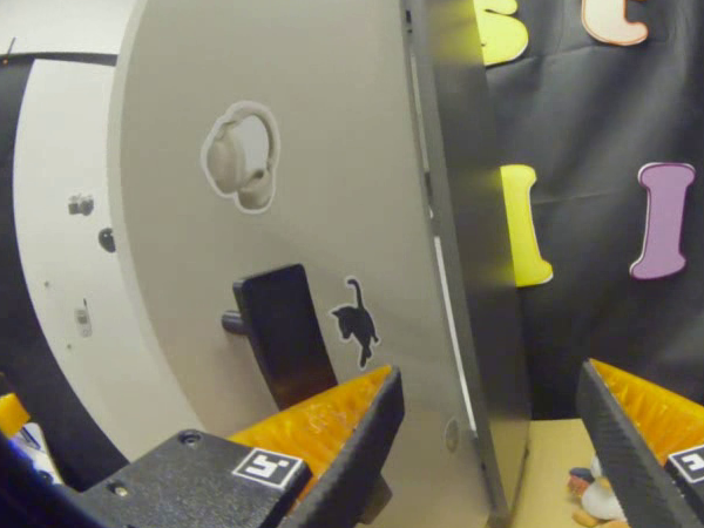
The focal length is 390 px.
depth to the spot at [332, 133] = 201 millimeters.
est. distance the spot at [681, 250] to the spot at [636, 340] = 263 millimeters.
d_depth(the spot at [408, 428], the spot at [200, 17]) = 130 millimeters.
camera depth of the spot at [681, 250] = 567 millimeters.
spatial distance the spot at [586, 288] to the spot at [332, 133] = 725 millimeters.
sensor-to-spot at [596, 48] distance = 561 millimeters.
the spot at [586, 288] depth value = 694 millimeters.
distance camera to the spot at [636, 340] = 660 millimeters.
